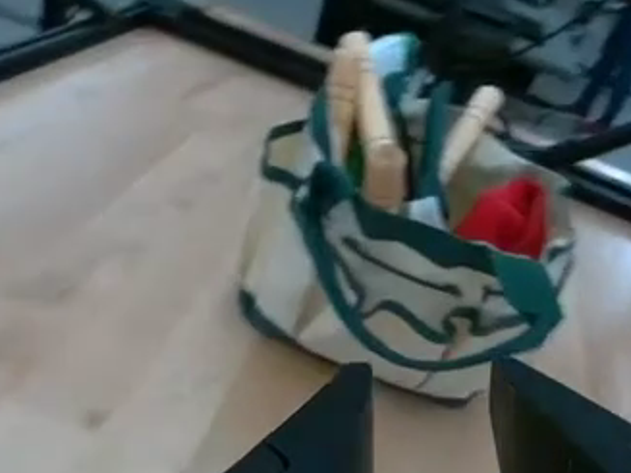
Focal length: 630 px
- which way to nudge the arm for the red glove, left or right
= right
- Where does the wooden tool handle at 487,101 sit laterally compared with the fingertips, in mm? No need to be exact. Positive means right.
= 64
- What distance along the pointing axis separates the jaws from the red glove, in mm? No need to be exact.
= 224
